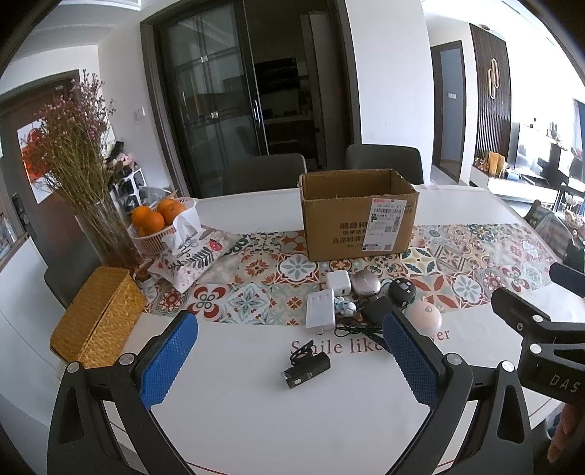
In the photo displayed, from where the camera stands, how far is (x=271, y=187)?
88.0cm

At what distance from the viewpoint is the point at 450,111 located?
2492mm

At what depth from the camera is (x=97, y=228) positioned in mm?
400

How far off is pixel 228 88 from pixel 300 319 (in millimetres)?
1697

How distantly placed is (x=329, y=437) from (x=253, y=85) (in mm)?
1822

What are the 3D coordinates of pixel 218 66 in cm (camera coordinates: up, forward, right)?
(136.2, 120.4, -53.5)

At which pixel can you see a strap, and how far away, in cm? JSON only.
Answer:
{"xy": [301, 354], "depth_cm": 31.5}

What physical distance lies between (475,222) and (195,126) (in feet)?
6.24

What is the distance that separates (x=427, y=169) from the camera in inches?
58.48

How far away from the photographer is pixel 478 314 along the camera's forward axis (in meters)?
0.30

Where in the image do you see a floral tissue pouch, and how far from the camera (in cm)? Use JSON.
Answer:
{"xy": [193, 257], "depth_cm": 47.3}

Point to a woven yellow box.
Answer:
[96,315]

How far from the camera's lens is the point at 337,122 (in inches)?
60.63

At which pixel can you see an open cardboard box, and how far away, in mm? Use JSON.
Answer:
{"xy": [358, 214], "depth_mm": 405}

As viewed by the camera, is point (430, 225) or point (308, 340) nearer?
point (308, 340)

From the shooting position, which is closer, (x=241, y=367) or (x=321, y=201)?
(x=241, y=367)

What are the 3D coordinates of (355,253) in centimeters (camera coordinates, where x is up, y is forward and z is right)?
(-1.1, 46.7, 13.9)

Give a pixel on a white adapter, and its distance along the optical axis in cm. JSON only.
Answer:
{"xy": [320, 310], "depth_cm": 36.2}

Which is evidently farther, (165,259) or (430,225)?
(430,225)

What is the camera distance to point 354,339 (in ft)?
1.09

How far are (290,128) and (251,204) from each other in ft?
8.88

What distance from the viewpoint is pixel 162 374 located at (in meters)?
0.07
